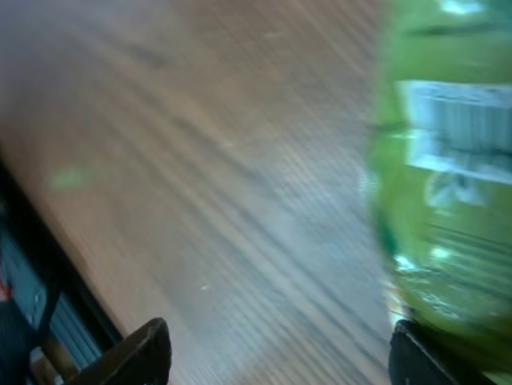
Relative to the gripper, where exactly is the green packet located at 505,187: left/right, above/below, ahead/behind?
Right 5.0 centimeters, up 4.1 centimeters, forward 0.4 centimeters.
